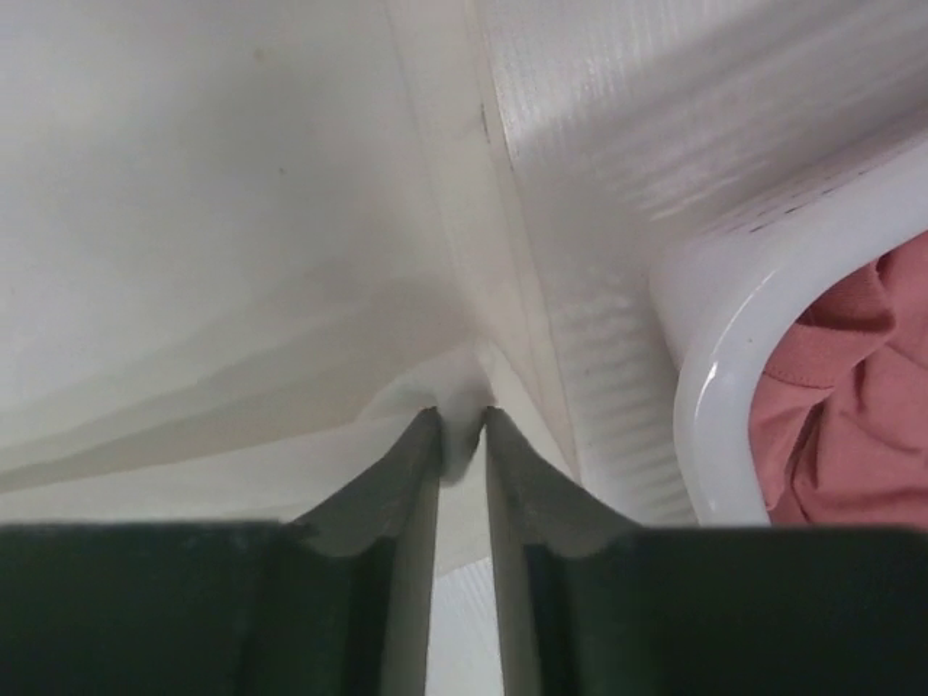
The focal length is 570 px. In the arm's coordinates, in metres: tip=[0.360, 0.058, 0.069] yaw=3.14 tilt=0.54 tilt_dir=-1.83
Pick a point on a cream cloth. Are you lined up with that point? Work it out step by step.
Cream cloth: pixel (290, 218)
Where the gripper would land: (439, 342)
Offset right in the image ≈ -0.048 m
Offset up in the image ≈ 0.045 m
Image right, in the arm's axes = (cos(yaw), sin(yaw)) = (cos(3.14), sin(3.14)) = (-1.000, 0.002)
Image up, in the arm's axes = (-sin(yaw), cos(yaw)) = (-0.002, -1.000)
Move = offset right × image right + offset up × image up = -0.048 × (-1.000, 0.002) + 0.045 × (-0.002, -1.000) = (0.048, -0.045) m
Target = tip + move = (0.360, 0.058) + (0.048, -0.045) = (0.408, 0.013) m
Length of the move = √(0.048² + (-0.045)²) = 0.066 m
Lined up (within 0.02 m)? 0.066 ≥ 0.02, so no
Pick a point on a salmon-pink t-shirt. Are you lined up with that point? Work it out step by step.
Salmon-pink t-shirt: pixel (856, 406)
Where the gripper would land: (439, 342)
Offset right in the image ≈ 0.144 m
Offset up in the image ≈ -0.021 m
Image right, in the arm's axes = (cos(yaw), sin(yaw)) = (cos(3.14), sin(3.14)) = (-1.000, 0.002)
Image up, in the arm's axes = (-sin(yaw), cos(yaw)) = (-0.002, -1.000)
Move = offset right × image right + offset up × image up = 0.144 × (-1.000, 0.002) + (-0.021) × (-0.002, -1.000) = (-0.144, 0.021) m
Target = tip + move = (0.360, 0.058) + (-0.144, 0.021) = (0.216, 0.079) m
Length of the move = √((-0.144)² + 0.021²) = 0.146 m
Lined up (within 0.02 m)? 0.146 ≥ 0.02, so no
